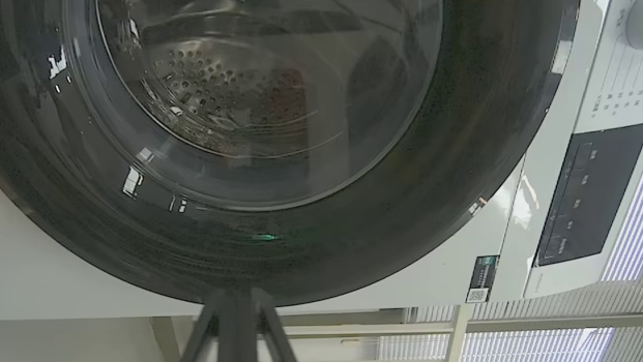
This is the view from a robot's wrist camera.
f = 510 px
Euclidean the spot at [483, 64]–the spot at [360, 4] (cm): 10.8
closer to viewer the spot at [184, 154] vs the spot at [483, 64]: spot at [483, 64]
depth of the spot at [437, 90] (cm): 41.6
